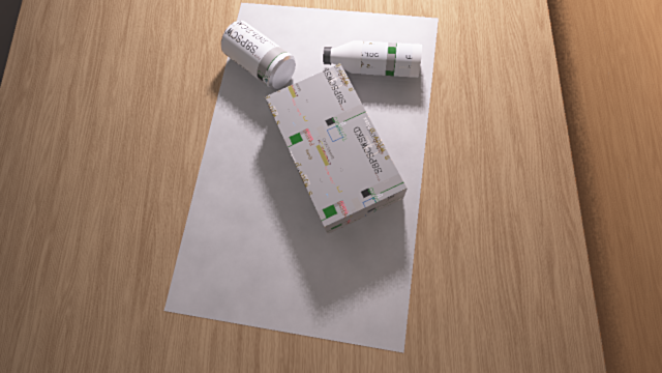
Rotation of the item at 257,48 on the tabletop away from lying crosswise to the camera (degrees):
40 degrees
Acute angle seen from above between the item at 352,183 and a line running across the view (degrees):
65 degrees
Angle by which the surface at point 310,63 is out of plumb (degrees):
90 degrees
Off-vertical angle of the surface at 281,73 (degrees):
1 degree
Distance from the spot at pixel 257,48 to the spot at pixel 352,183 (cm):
28.1 cm
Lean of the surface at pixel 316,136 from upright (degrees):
90 degrees
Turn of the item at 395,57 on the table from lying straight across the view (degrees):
7 degrees
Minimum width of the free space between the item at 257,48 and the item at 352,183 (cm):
3.0 cm
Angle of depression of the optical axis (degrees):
74 degrees
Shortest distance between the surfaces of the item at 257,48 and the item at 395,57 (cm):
4.7 cm
